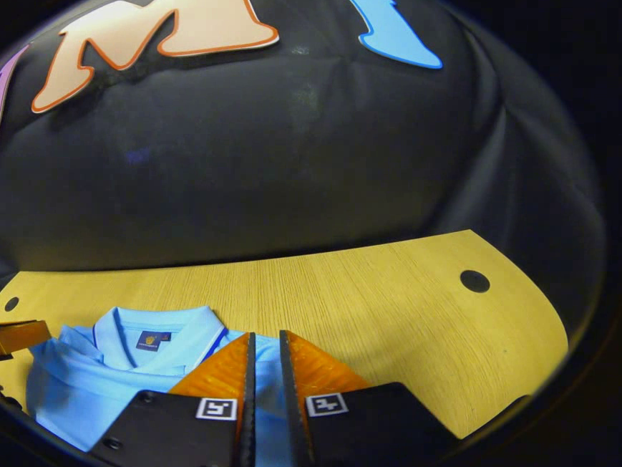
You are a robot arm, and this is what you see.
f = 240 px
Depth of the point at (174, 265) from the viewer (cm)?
Somewhere near 29.7 centimeters.
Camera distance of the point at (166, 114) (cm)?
Close to 18.2 centimeters.
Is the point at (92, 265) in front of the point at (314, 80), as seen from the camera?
No.
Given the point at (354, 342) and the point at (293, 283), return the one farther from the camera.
The point at (293, 283) is the farther one.
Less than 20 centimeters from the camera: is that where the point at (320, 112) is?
No.
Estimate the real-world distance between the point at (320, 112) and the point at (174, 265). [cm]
I get 31.6 centimeters.
